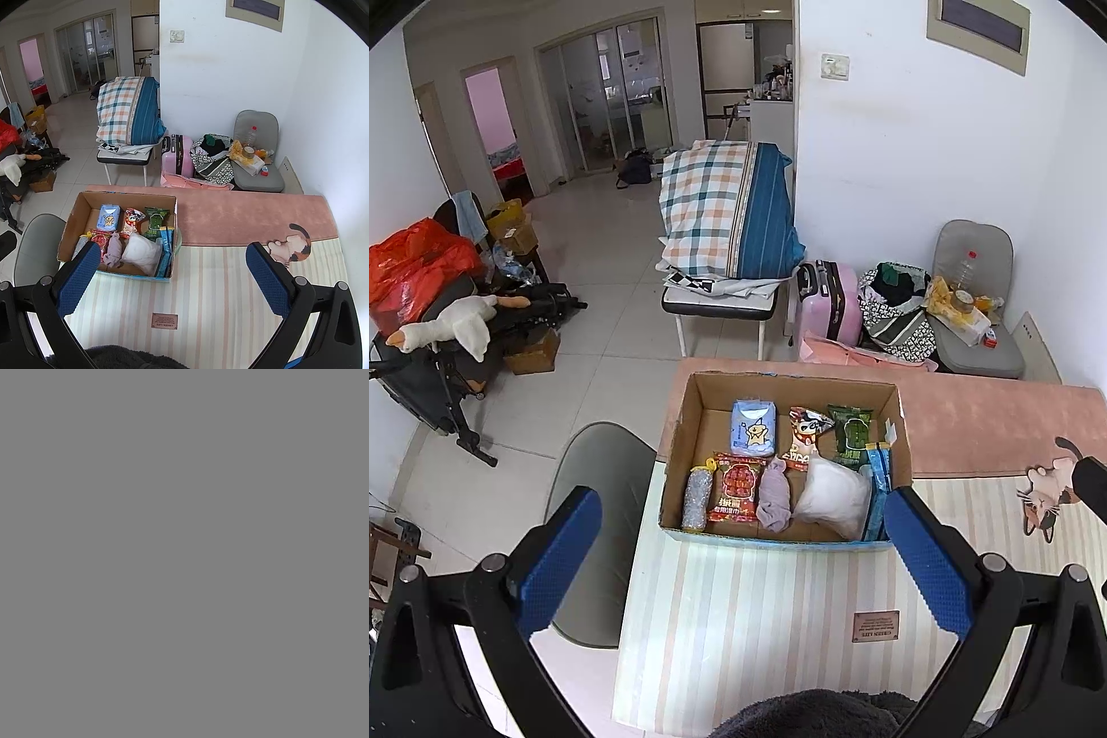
the depth at the pink suitcase at (177, 156)? Tell me briefly.

From the lens, the pink suitcase at (177, 156) is about 109.8 cm away.

How far away from the viewer does the grey chair at (35, 247) sit? Tell me briefly.

Relative to the camera, the grey chair at (35, 247) sits at a depth of 36.8 cm.

Assess if pixel (124, 116) is at a larger distance from the camera than pixel (297, 181). Yes or no?

yes

Please report the distance between the lens and pixel (251, 227). Tell me briefly.

Pixel (251, 227) lies at roughly 55.1 cm from the camera.

Distance from camera: which is greater, pixel (107, 111) or pixel (44, 96)? Tell me briefly.

Of pixel (107, 111) and pixel (44, 96), the one sitting further away is pixel (44, 96).

How much farther from the camera is pixel (92, 143) than pixel (153, 124)? Tell me briefly.

From the viewpoint, pixel (92, 143) is farther than pixel (153, 124) by approximately 74.0 cm.

